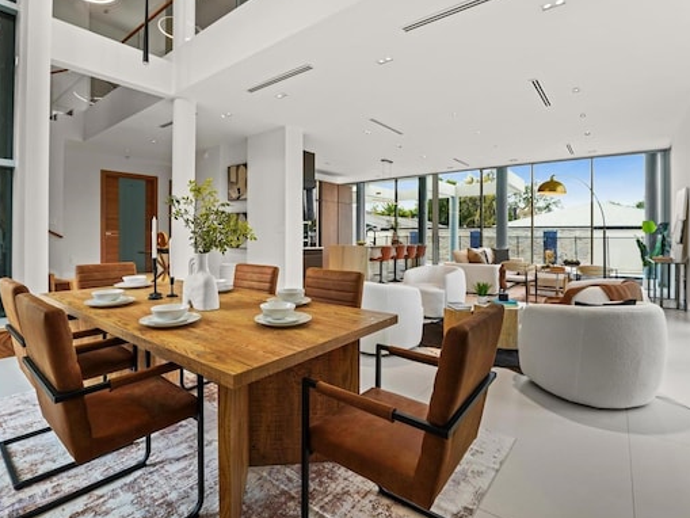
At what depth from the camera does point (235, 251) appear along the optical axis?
7364mm

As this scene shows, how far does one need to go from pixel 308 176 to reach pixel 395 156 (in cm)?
243

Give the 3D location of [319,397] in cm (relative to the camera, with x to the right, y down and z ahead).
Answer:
(-14, 71, 197)

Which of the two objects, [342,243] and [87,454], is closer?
[87,454]

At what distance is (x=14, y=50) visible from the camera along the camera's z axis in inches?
136

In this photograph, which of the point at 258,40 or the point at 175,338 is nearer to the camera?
the point at 175,338

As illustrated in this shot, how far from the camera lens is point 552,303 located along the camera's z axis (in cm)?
315

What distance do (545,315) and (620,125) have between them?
17.1 ft

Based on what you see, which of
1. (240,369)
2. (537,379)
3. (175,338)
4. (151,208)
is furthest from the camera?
(151,208)

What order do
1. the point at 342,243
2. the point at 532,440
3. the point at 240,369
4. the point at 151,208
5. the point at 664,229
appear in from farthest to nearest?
the point at 342,243
the point at 151,208
the point at 664,229
the point at 532,440
the point at 240,369

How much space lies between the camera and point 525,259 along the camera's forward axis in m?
9.70

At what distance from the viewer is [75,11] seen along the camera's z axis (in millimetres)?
6241

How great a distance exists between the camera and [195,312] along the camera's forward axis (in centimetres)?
193

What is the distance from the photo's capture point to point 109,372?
2108 millimetres

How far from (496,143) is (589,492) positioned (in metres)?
6.63

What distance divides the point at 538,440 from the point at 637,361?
88 cm

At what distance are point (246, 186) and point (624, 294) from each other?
5871mm

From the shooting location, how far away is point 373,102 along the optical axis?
5200 millimetres

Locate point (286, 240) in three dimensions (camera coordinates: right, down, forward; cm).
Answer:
(-96, -30, 618)

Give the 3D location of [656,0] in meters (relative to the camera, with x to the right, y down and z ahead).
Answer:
(2.39, -1.99, 3.01)

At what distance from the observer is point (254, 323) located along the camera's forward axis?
1.73 metres

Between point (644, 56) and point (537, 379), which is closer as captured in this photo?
point (537, 379)

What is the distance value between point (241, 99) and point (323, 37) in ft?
6.36
